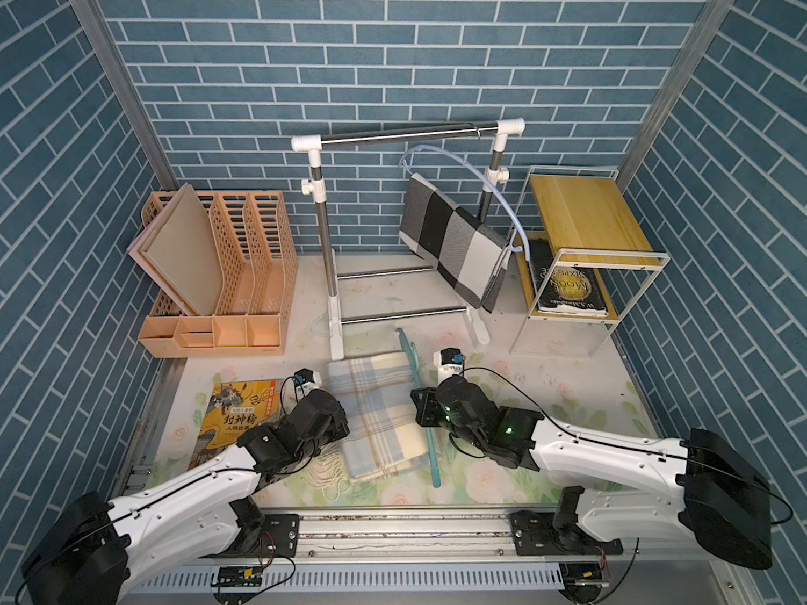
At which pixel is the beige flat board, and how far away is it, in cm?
(187, 258), 101.8 cm
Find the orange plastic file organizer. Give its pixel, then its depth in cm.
(257, 280), 105.6 cm
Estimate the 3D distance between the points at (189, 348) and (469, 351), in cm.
70.7
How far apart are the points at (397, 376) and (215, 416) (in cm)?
42.5
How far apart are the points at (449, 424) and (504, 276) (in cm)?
37.2
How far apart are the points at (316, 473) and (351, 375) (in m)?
0.212
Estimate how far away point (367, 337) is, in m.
1.037
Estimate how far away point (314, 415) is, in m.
0.619
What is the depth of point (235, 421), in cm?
88.7
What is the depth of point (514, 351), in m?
0.990
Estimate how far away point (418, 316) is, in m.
1.060
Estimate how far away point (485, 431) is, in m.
0.611
